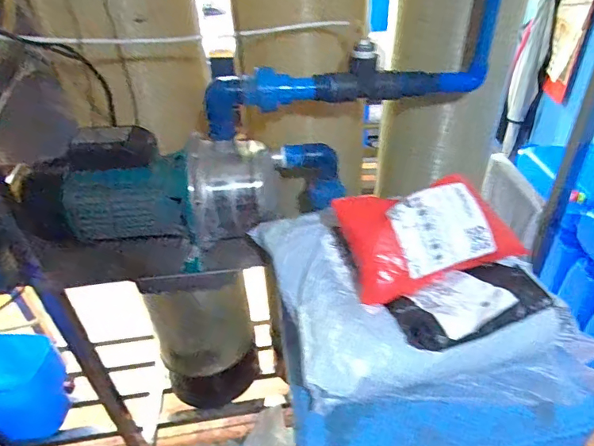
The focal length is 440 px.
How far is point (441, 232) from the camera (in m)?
0.502
